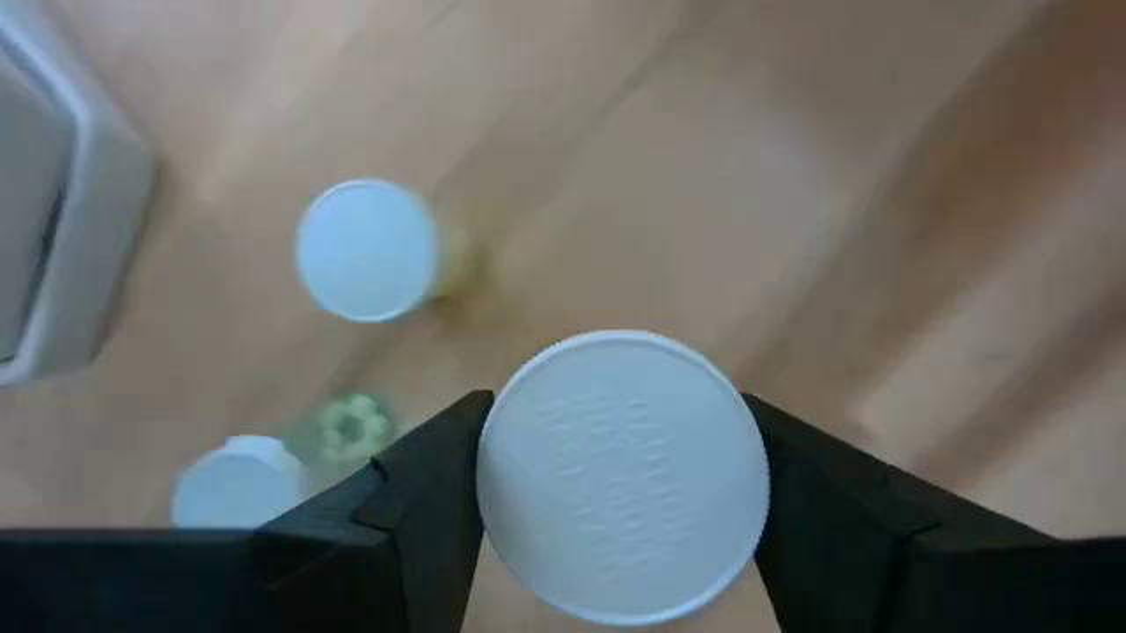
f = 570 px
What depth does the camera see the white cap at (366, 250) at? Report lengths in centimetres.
approx. 10.5 centimeters
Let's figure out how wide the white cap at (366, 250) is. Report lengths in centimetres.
approx. 2.7 centimeters
